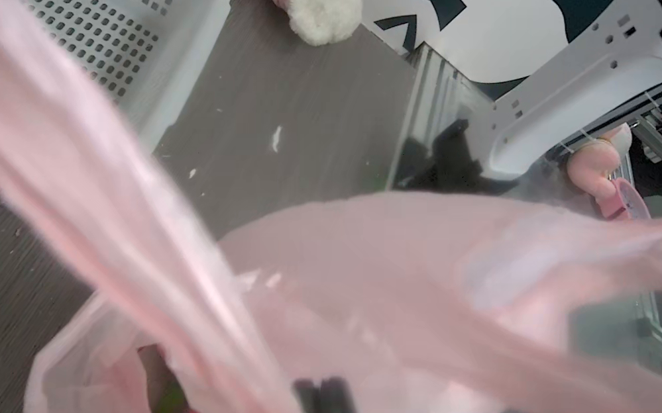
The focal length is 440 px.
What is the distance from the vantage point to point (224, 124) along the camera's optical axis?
475 mm

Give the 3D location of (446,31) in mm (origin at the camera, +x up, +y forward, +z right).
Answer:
(277, 728, 193)

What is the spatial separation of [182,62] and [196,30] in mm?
49

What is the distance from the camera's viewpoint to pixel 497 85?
778mm

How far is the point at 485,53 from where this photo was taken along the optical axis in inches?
29.13

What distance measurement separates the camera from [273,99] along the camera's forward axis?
0.52 meters

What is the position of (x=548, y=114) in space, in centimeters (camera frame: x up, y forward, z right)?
(7.4, 37.3, 18.0)

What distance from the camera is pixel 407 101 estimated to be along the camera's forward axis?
2.175ft

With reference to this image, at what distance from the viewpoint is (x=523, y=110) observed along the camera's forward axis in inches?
15.43

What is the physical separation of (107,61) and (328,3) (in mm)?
266

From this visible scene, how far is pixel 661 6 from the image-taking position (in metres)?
0.29

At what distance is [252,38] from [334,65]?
12.5 centimetres

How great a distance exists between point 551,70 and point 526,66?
410 mm

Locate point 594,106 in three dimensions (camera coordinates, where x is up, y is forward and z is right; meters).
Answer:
(0.076, 0.354, 0.207)

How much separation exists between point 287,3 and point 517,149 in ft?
1.04

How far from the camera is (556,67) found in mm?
363

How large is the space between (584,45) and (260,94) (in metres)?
0.33

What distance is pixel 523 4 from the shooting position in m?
0.66
